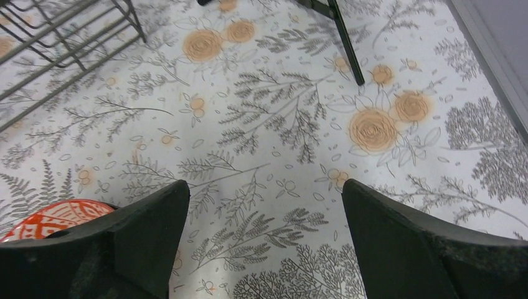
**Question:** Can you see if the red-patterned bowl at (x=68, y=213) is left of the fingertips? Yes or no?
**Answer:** yes

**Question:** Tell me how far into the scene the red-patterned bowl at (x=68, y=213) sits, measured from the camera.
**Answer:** 16.2 cm

